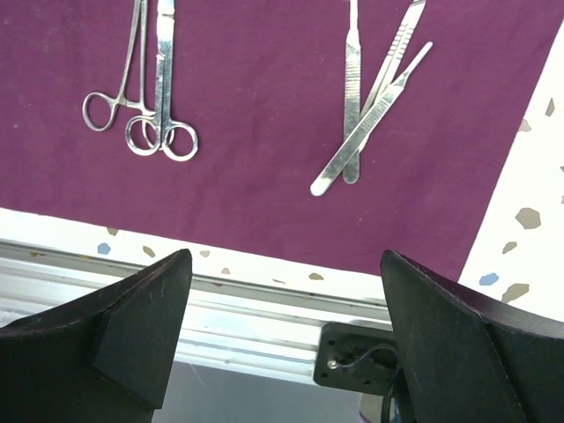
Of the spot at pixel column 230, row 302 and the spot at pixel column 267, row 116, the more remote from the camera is the spot at pixel column 230, row 302.
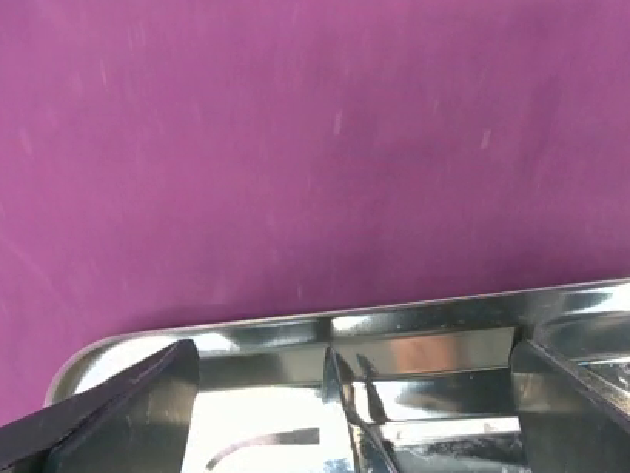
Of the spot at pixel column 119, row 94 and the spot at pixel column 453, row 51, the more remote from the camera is the spot at pixel column 119, row 94.
